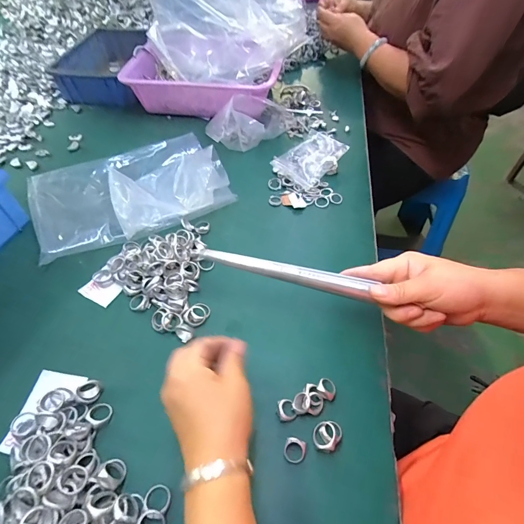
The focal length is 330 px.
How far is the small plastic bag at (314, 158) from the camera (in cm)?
56.8
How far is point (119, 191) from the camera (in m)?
0.496
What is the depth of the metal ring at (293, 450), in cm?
30.8
